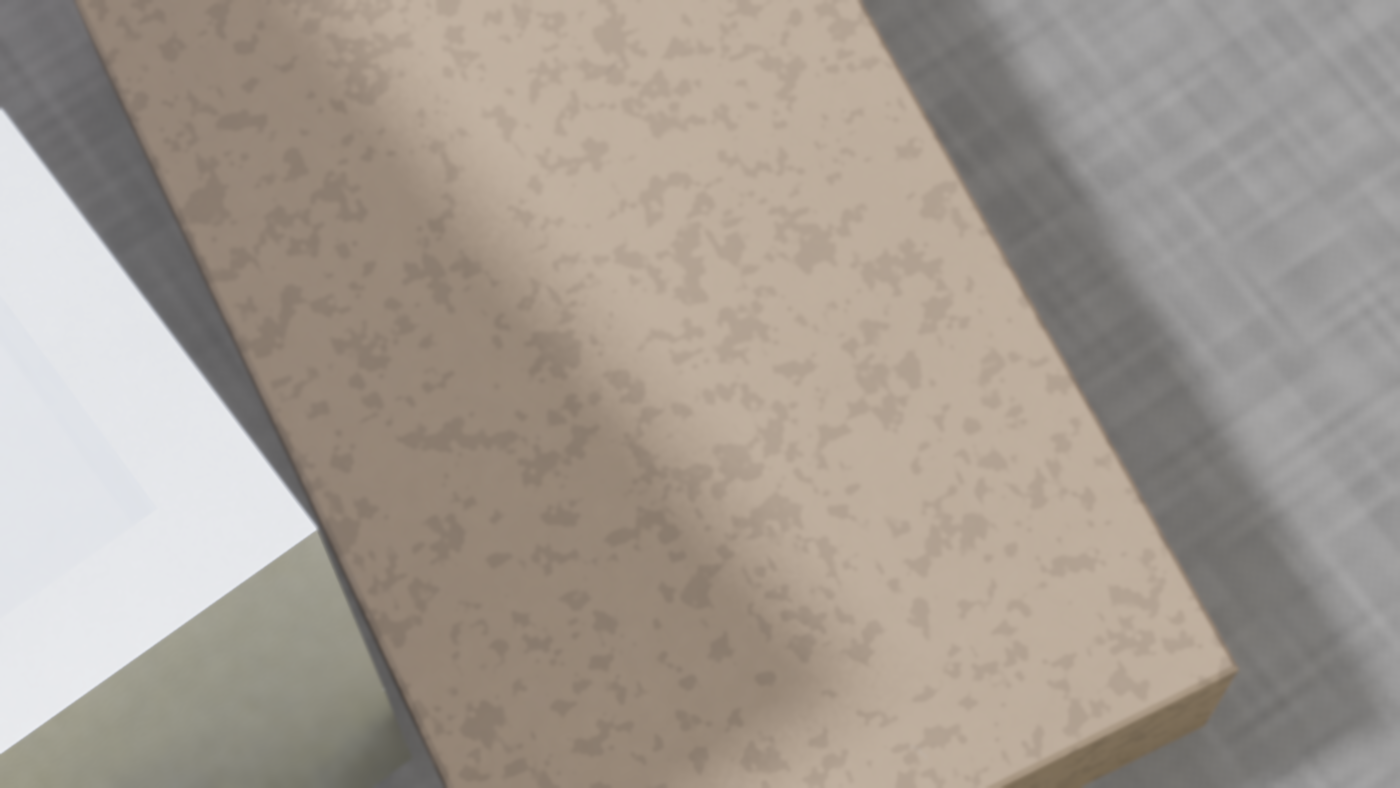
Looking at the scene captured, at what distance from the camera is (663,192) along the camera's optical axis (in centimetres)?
47.6

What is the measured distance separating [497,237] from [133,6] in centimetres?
6.8

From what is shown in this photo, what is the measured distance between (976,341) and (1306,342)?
6.7cm

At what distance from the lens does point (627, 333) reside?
469 mm

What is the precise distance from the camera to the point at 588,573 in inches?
17.98

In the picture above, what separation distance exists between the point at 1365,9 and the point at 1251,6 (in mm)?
19

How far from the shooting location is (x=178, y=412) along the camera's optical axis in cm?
37.7

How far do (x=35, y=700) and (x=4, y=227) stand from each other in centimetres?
5.9

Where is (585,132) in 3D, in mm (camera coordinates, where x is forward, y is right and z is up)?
(479, -17, 39)

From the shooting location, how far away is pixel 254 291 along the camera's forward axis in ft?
1.547

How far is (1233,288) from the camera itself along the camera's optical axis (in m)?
0.509

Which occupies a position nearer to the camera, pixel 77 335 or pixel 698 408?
pixel 77 335

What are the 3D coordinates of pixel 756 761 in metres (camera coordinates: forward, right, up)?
(0.447, 0.008, -0.052)

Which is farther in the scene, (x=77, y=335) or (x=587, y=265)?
(x=587, y=265)

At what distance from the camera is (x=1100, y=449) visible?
0.462 m

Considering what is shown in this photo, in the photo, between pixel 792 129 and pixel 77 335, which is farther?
pixel 792 129

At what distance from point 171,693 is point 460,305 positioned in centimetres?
10.2

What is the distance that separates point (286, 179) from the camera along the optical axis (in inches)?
18.79

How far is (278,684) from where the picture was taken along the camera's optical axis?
0.411 metres

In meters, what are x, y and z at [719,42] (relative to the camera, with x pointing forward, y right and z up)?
(0.484, 0.003, 0.053)

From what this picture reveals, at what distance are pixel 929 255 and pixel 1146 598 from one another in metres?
0.061
